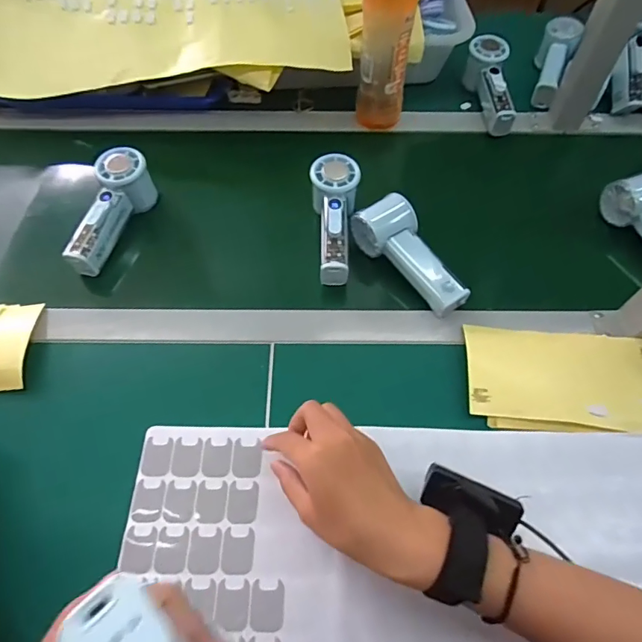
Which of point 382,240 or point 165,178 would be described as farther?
point 165,178

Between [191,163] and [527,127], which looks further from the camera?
[191,163]

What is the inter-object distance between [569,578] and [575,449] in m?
0.150

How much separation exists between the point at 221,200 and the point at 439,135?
36.0cm

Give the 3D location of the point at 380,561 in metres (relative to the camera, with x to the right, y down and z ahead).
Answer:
(0.039, 0.158, 0.299)

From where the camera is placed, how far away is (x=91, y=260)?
504mm

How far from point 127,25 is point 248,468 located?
0.580 metres

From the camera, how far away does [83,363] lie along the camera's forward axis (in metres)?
0.496

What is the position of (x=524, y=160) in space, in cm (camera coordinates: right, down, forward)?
(30.0, -23.7, 66.6)

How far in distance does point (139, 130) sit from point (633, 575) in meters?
0.792

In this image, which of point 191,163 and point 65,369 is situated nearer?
point 65,369

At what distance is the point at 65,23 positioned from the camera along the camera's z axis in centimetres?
60.8

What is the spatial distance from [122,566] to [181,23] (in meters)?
0.629

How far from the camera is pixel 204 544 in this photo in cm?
37.2

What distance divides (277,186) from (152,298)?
0.290m

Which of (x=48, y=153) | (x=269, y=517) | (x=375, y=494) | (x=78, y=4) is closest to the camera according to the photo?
(x=375, y=494)

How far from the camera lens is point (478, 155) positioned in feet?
2.211

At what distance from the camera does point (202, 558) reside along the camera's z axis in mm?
367

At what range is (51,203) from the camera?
569 mm

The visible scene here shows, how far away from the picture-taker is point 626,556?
388 millimetres

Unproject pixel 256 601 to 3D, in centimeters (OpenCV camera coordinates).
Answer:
(-5.0, 21.6, 35.1)

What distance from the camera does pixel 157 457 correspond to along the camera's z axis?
40.5 cm

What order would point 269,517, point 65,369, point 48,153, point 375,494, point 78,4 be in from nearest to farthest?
1. point 375,494
2. point 269,517
3. point 65,369
4. point 78,4
5. point 48,153
